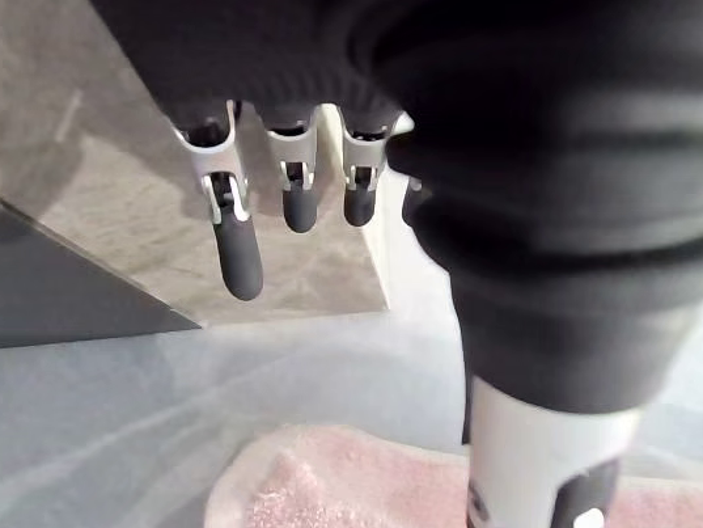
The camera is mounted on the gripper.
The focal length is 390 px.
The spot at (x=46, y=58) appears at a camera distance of 0.105 m.
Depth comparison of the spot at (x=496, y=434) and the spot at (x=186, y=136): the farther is the spot at (x=186, y=136).
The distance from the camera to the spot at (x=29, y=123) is 0.123 m.
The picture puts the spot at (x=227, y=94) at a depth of 0.083 m.
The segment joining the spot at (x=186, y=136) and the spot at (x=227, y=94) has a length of 0.022 m.
